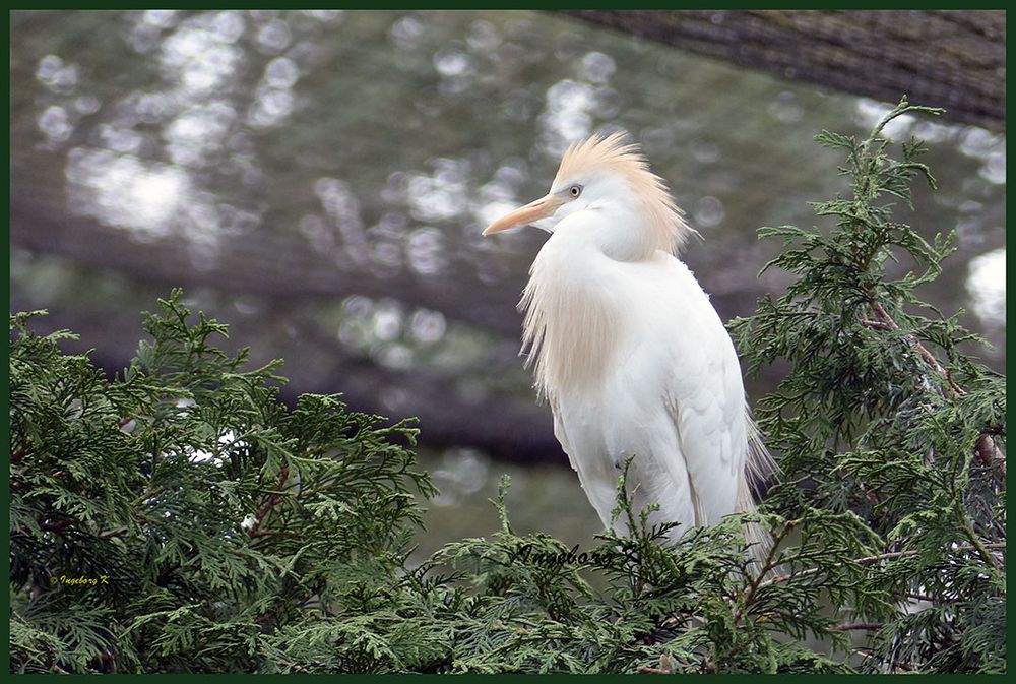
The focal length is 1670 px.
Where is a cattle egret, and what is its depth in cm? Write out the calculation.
Position in the image: (633, 344)
Edge pixels: (569, 148), (691, 523)
Apparent size = √((691 - 569)² + (523 - 148)²) = 394 px
Physical size ≈ 38.0 cm
Depth = focal length · physical size / apparent size = 1670 · 38.0 / 394 = 161.1 cm
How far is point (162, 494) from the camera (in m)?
1.322
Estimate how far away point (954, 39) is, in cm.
186.6
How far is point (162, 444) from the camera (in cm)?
132.3
